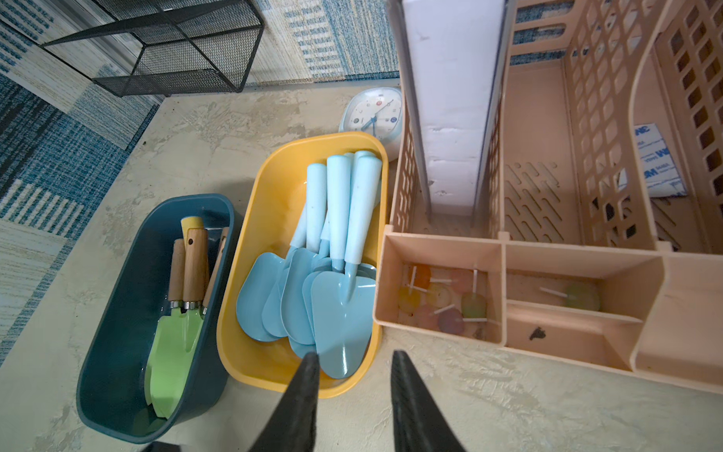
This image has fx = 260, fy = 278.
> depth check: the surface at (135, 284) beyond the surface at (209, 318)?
yes
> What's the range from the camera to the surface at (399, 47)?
Looks like 13.0 cm.
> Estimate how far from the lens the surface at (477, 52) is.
Around 12.8 cm.
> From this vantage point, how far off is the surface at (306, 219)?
31.2 cm.
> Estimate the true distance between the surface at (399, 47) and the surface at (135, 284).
Best guess: 41.1 cm.
